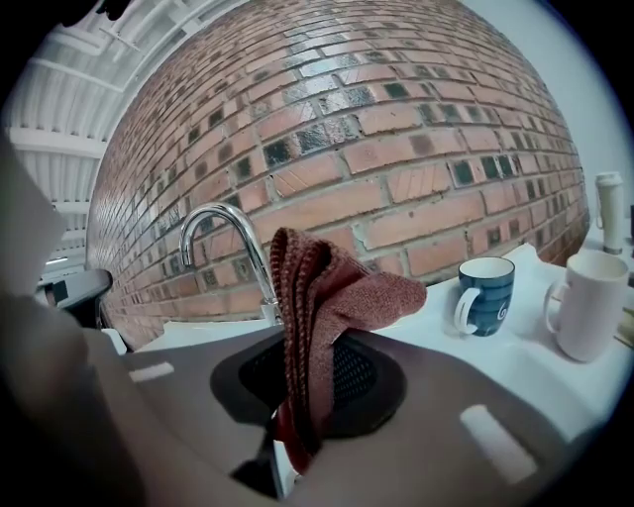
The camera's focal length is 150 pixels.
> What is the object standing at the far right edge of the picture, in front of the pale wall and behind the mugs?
It is a tall, pale, cylindrical container that looks like a bottle or tumbler.
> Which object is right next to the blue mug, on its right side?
A plain white mug is next to the blue mug on its right.
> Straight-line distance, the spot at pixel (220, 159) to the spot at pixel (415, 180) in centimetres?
37.0
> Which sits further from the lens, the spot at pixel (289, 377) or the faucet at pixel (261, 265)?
faucet at pixel (261, 265)
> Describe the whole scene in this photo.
A wide-angle view shows a white counter against a brick wall, with a curved chrome faucet and a dark red cloth held up in front of the camera. Mugs and a tall pale container stand on the right, and a white ribbed ceiling is visible at the upper left.
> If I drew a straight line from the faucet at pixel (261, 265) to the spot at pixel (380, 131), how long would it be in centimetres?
28.1
